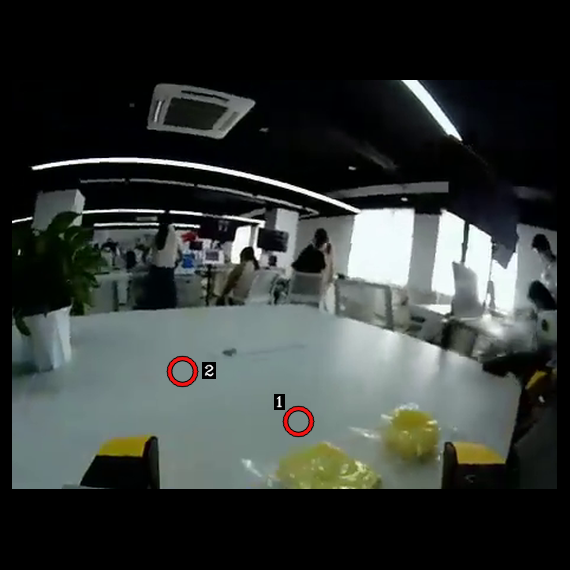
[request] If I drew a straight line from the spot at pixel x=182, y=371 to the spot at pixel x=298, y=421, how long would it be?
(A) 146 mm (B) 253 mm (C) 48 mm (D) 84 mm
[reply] B
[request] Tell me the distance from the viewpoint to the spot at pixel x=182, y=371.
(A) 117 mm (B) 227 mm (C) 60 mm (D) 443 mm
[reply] D
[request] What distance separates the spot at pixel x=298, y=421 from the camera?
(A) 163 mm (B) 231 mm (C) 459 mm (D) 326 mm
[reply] D
